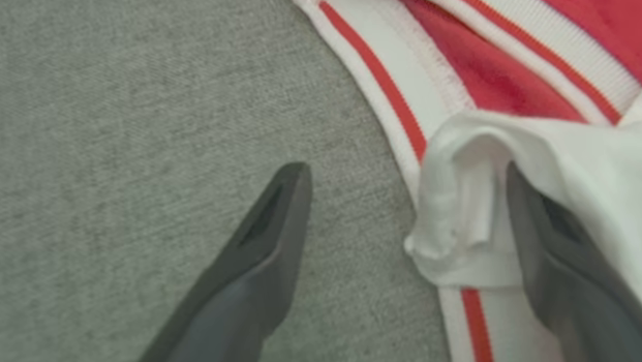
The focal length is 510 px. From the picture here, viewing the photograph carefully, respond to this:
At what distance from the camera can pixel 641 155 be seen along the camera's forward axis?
3.57 inches

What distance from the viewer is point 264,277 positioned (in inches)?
3.21

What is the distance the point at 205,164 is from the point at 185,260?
22 millimetres

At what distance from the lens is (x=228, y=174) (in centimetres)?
11.9

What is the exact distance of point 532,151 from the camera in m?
0.090

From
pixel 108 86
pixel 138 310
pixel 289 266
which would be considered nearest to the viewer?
pixel 289 266

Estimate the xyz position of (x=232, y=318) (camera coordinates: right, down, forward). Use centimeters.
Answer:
(-1.2, 1.9, 7.5)

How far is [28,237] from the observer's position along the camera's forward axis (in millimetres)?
119

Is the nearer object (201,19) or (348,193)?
(348,193)

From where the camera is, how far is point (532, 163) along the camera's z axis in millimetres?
90

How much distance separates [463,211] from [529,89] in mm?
36

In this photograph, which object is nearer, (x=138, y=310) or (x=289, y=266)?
(x=289, y=266)

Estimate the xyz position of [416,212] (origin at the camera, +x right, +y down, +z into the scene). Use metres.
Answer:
(0.021, 0.007, 0.111)

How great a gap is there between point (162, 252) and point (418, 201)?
0.183 feet

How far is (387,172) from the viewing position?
0.377 feet

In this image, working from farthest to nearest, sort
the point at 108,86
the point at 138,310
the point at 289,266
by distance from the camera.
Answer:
1. the point at 108,86
2. the point at 138,310
3. the point at 289,266

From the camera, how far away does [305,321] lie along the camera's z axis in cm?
10.5

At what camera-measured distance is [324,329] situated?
0.105 meters

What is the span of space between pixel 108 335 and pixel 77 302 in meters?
0.010

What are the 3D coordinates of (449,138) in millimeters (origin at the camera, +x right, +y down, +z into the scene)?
(25, -9, 97)

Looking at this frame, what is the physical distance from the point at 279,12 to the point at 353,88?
0.103 ft

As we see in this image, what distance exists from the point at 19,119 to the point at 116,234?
4.2cm

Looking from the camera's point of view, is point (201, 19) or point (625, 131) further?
point (201, 19)
